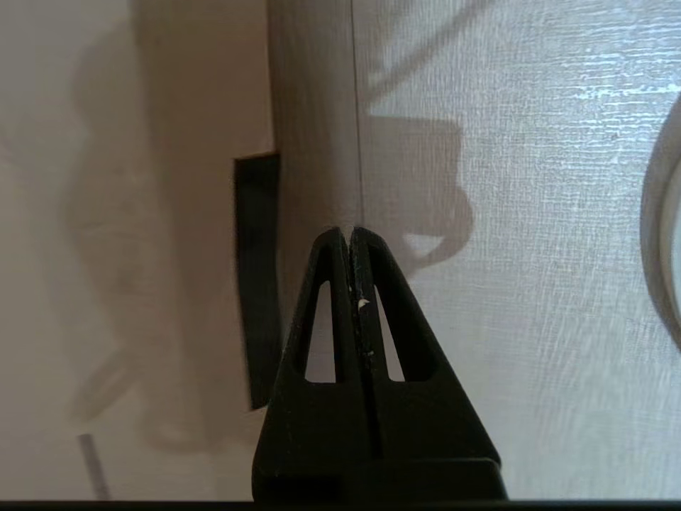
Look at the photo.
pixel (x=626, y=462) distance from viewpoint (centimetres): 26.9
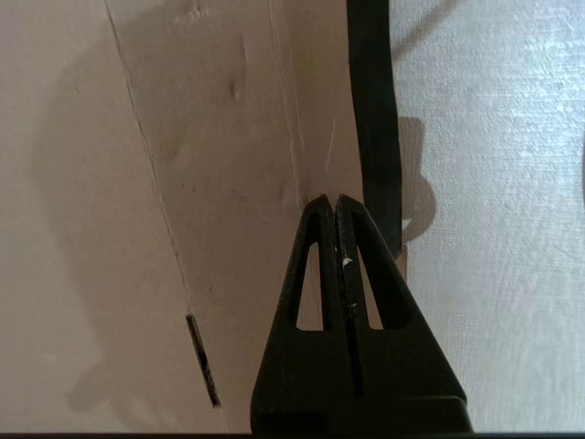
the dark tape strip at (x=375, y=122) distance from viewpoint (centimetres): 19.9
